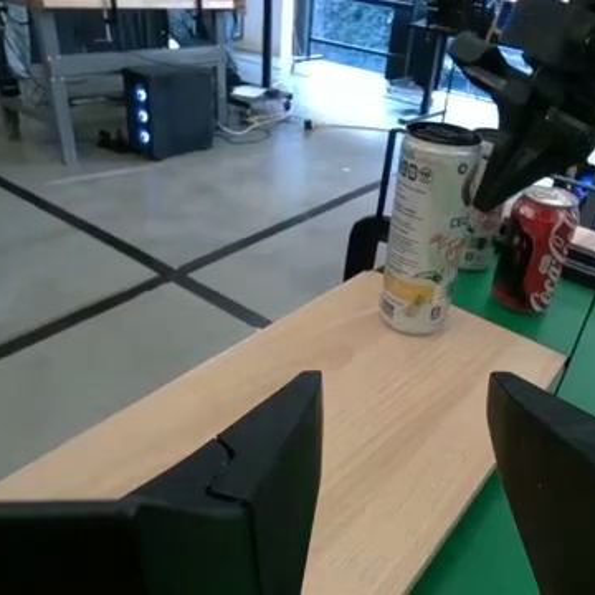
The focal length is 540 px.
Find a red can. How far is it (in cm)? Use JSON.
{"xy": [537, 248], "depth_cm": 54.8}
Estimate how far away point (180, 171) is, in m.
3.002
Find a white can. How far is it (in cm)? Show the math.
Pixel: (417, 232)
Edge pixels: (416, 334), (446, 124)
Size in the image = sqrt((446 - 416)^2 + (334 - 124)^2) = 212 px
Real size ≈ 16.8 cm
Distance from the camera = focal length * real size / size in the image = 540 * 16.8 / 212 = 42.8 cm
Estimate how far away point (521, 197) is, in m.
0.561
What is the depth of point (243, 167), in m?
3.156
